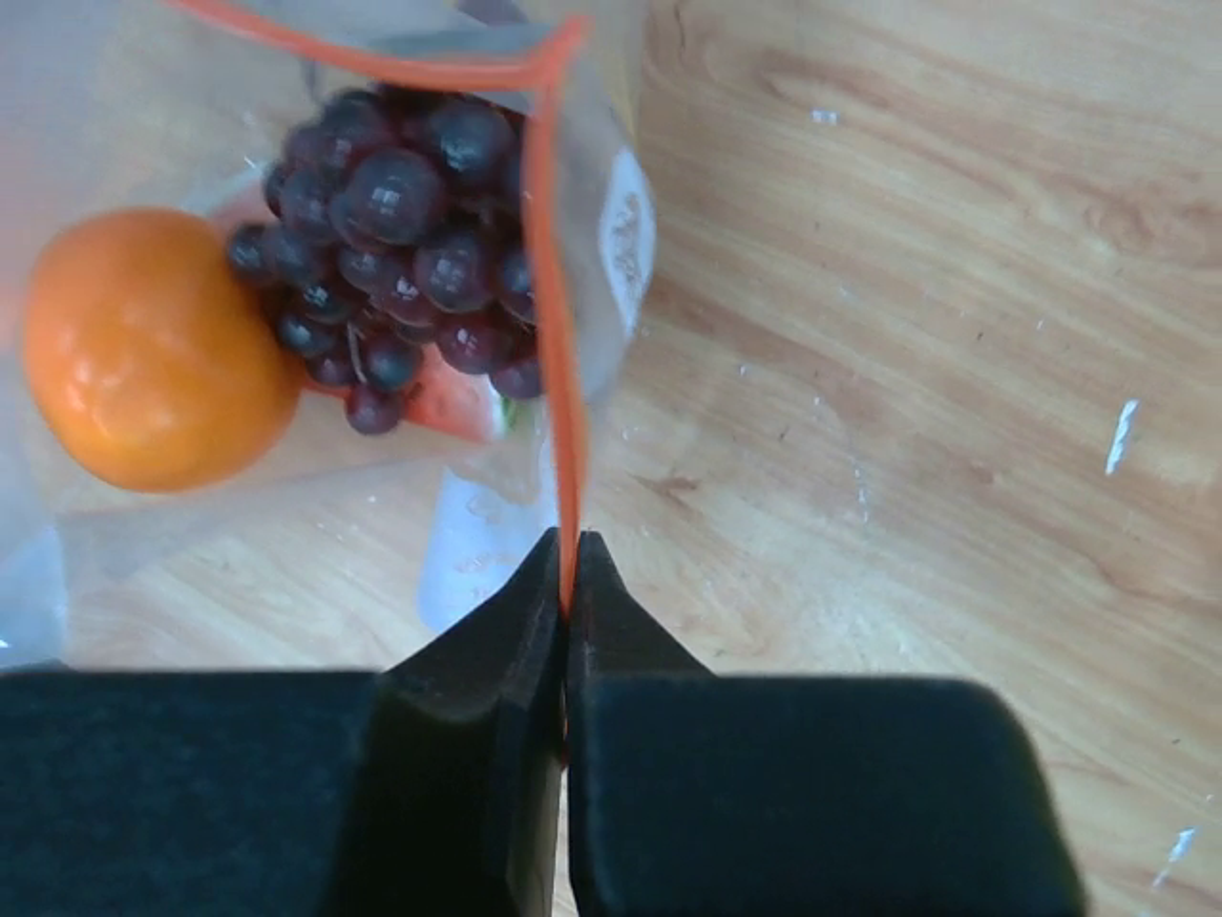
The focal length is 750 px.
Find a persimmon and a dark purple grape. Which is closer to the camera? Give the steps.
Persimmon: pixel (163, 383), depth ≈ 19.3 cm
Dark purple grape: pixel (375, 411), depth ≈ 23.6 cm
Comparison: 19.3 < 23.6
Closer: persimmon
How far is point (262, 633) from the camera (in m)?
0.314
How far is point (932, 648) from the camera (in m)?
0.268
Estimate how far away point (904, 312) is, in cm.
26.9
